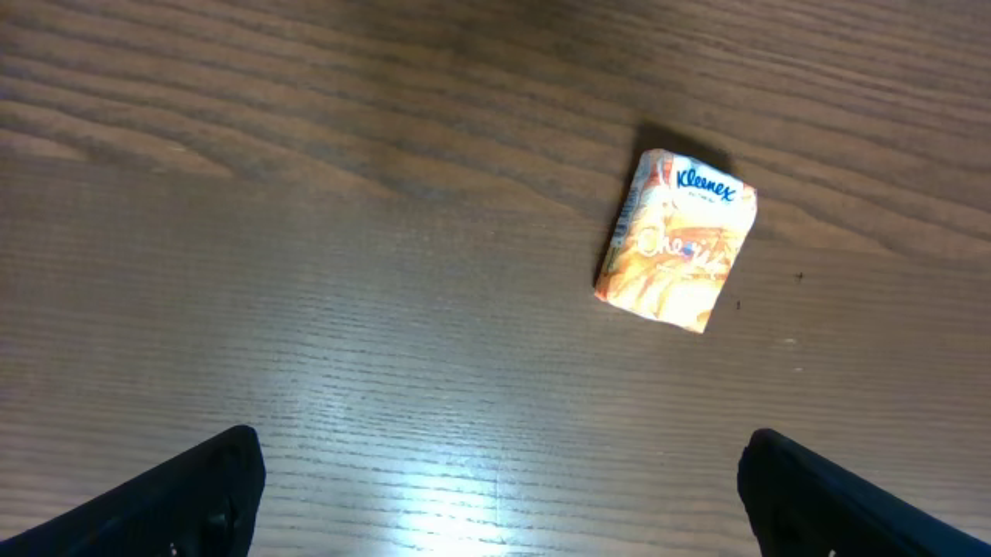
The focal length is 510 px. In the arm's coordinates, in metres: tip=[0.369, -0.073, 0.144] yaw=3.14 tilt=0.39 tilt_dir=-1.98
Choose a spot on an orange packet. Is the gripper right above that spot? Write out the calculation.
Orange packet: at (689, 208)
Spot straight below the gripper: (447, 316)
Offset right in the image ≈ 0.107 m
Offset up in the image ≈ 0.053 m
Image right, in the arm's axes = (cos(yaw), sin(yaw)) = (cos(3.14), sin(3.14)) = (-1.000, 0.002)
Image up, in the arm's axes = (-sin(yaw), cos(yaw)) = (-0.002, -1.000)
Move = offset right × image right + offset up × image up = 0.107 × (-1.000, 0.002) + 0.053 × (-0.002, -1.000) = (-0.107, -0.053) m
Target = tip + move = (0.369, -0.073) + (-0.107, -0.053) = (0.262, -0.126) m
Length of the move = √((-0.107)² + (-0.053)²) = 0.119 m
Lined up (within 0.02 m)? 0.119 ≥ 0.02, so no
